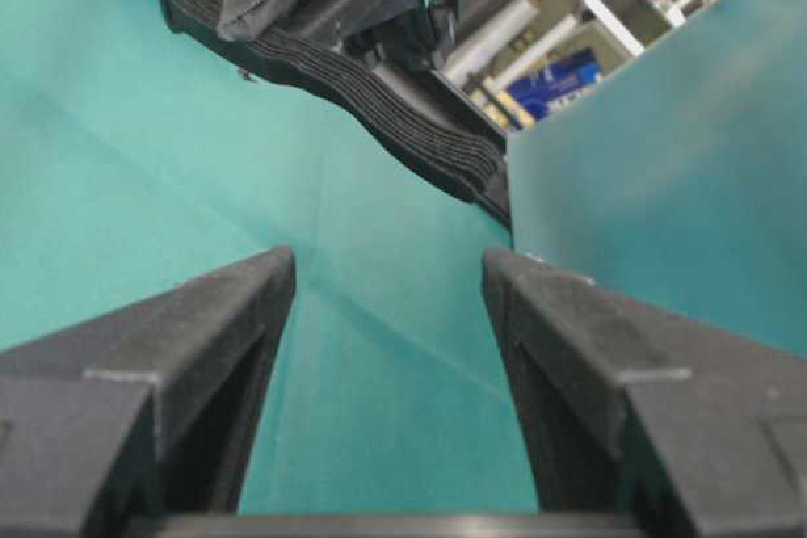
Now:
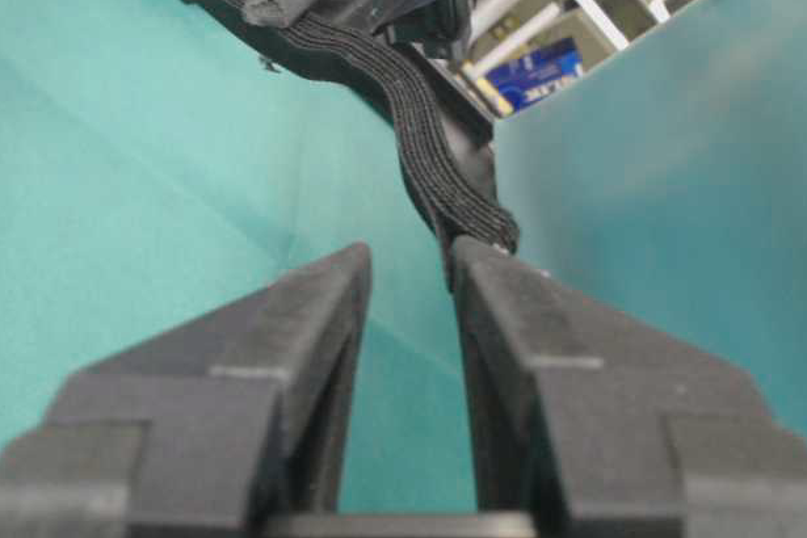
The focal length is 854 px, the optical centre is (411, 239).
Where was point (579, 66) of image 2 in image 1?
[598, 76]
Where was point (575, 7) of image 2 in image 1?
[592, 18]
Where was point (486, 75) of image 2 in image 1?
[506, 88]
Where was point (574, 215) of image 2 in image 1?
[584, 223]
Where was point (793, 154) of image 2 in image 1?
[790, 157]
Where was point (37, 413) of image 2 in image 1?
hidden
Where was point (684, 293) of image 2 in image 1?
[689, 294]
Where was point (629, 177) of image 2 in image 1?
[636, 185]
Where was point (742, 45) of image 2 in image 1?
[741, 54]
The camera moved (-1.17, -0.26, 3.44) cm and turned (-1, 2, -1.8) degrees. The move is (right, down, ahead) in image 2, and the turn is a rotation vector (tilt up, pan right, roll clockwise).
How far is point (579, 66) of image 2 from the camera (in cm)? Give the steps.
Same point in image 1: (598, 76)
Lens distortion: small
Corrected for the turn = (598, 76) rotated by (1, -2, 1.8) degrees = (573, 67)
Parallax in x = 573 - 579 = -6 px, too small to triangulate
Depth by eye: about 247.4 cm
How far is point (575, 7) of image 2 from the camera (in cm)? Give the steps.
Same point in image 1: (592, 18)
Lens distortion: small
Corrected for the turn = (592, 18) rotated by (1, -2, 1.8) degrees = (569, 9)
Parallax in x = 569 - 575 = -6 px, too small to triangulate
Depth by eye: about 241.2 cm
